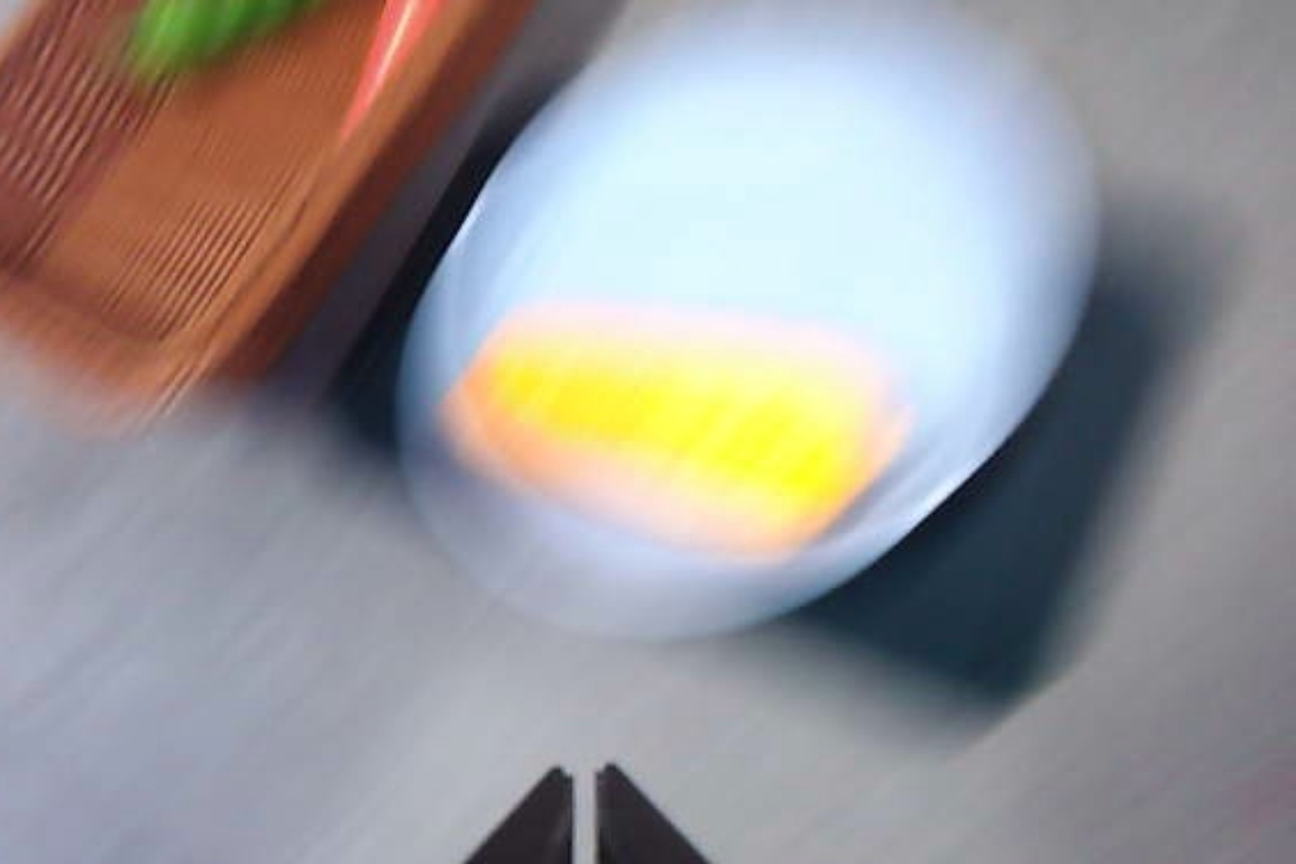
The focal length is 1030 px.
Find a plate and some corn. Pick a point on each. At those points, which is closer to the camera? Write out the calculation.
Plate: at (929, 207), depth ≈ 34.9 cm
Corn: at (676, 426), depth ≈ 30.8 cm
Comparison: 30.8 < 34.9
Closer to the camera: corn
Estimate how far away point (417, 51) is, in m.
0.372
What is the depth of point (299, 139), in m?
0.441
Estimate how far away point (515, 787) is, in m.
0.326
